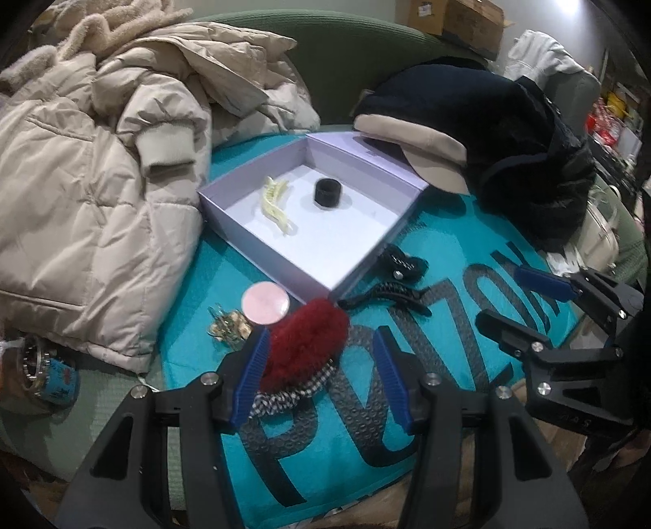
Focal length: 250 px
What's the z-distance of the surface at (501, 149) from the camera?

The depth is 38.0 cm.

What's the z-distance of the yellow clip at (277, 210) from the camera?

The depth is 33.9 cm.

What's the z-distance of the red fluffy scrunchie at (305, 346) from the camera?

The depth is 19.5 cm.

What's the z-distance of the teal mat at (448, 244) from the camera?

The depth is 36.1 cm.

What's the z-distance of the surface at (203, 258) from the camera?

The depth is 30.8 cm.

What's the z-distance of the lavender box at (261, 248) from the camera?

The depth is 26.8 cm.

